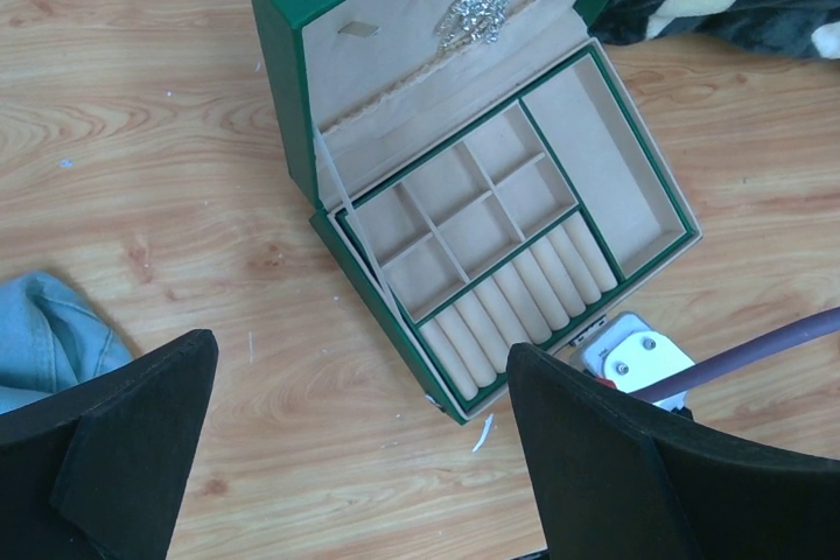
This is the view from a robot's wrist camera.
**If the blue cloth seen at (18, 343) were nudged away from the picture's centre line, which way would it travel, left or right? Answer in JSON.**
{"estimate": "left"}

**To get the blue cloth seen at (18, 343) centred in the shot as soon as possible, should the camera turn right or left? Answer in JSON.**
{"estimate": "left"}

